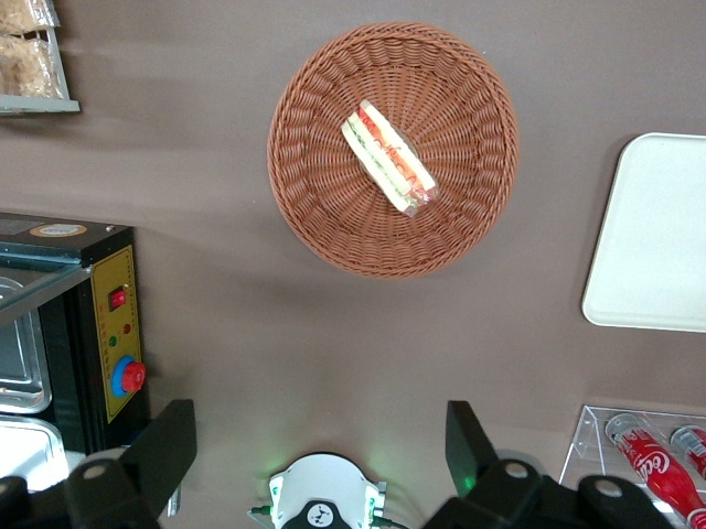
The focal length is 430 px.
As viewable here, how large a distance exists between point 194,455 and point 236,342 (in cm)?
52.4

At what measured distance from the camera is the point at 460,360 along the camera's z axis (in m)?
0.651

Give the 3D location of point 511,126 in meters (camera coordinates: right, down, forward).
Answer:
(0.175, -0.163, 0.480)

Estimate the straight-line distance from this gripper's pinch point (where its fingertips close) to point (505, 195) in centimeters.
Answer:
41.6

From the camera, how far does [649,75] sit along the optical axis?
1.671 feet

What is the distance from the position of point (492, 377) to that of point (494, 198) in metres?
0.294

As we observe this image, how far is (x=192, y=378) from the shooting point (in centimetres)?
68.0

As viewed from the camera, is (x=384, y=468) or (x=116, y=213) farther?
(x=384, y=468)

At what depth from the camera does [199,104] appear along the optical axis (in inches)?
21.24

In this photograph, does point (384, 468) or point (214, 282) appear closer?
point (214, 282)

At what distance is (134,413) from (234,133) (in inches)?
17.59

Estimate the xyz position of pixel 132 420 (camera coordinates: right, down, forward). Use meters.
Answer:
(-0.340, 0.229, 0.647)

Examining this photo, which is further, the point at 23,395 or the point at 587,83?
the point at 23,395

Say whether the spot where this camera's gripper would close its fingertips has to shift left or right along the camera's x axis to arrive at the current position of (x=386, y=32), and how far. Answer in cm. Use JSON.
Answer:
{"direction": "right", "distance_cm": 4.5}

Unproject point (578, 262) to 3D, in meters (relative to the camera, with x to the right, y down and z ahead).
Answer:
(0.309, -0.011, 0.591)

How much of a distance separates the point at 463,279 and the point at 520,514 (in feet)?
1.745

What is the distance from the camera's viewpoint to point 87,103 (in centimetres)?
54.4

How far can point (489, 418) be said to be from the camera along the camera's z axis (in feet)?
2.246

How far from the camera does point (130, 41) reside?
0.519 m

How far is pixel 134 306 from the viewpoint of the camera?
613 millimetres

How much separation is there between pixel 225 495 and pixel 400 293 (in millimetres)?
497

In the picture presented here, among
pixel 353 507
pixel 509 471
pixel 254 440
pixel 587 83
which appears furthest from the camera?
pixel 254 440

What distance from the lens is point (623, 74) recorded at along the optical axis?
51.0 centimetres

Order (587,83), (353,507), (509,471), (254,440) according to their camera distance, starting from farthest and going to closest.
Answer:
(254,440), (353,507), (587,83), (509,471)

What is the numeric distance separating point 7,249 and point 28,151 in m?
0.162

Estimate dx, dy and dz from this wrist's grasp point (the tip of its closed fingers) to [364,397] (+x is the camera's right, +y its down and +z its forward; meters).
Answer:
(0.026, 0.149, 0.516)

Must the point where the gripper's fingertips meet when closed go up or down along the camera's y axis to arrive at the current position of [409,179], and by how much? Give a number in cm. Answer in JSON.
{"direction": "up", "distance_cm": 14.7}
